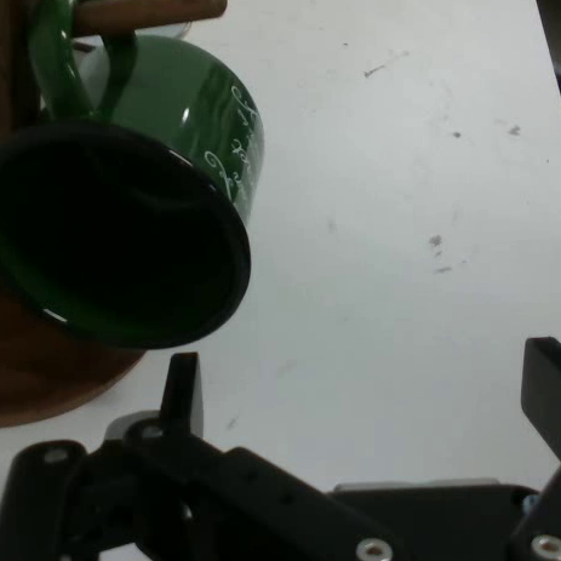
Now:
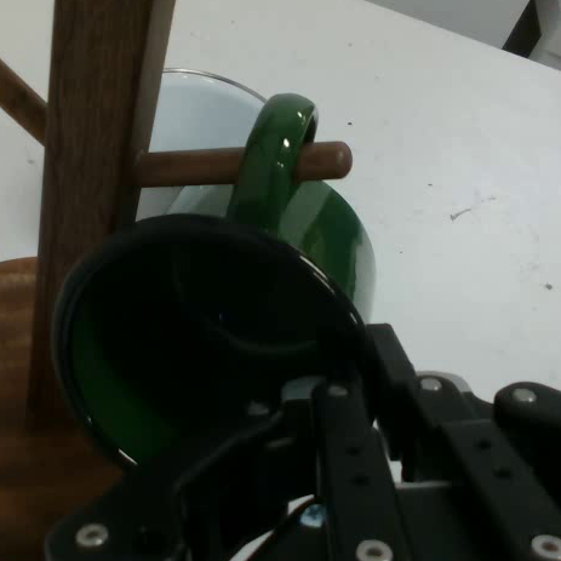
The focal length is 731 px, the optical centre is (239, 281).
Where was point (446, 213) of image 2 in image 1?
[360, 71]
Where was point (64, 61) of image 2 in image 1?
out of view
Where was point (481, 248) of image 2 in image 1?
[394, 103]
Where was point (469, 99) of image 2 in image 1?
out of view
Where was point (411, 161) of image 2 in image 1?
[326, 23]
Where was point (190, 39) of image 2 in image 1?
out of view
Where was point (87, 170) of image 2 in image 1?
out of view
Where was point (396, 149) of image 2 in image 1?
[312, 12]
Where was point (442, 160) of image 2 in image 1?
[357, 20]
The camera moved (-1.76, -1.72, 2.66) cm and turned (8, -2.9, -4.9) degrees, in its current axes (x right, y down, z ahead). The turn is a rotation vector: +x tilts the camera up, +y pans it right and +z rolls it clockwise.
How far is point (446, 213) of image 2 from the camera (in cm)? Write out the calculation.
In image 1: (360, 71)
Lens distortion: small
Corrected for the turn = (360, 71) rotated by (-8, 2.9, 4.9) degrees = (407, 189)
Disparity in x = 407 − 446 = -39 px
Pixels from centre = 407 − 239 = 168 px
Depth = (focal length × move right − pixels from centre × move ahead) / disparity = (731 × (-1.76) − 168 × 2.66) / (-39) = (-1286.56 − 446.88) / (-39) = -1733.44 / (-39) = 44.4 cm
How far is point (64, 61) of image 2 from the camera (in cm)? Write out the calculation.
In image 1: out of view, so can't triangulate
Estimated depth ≈ 18.4 cm
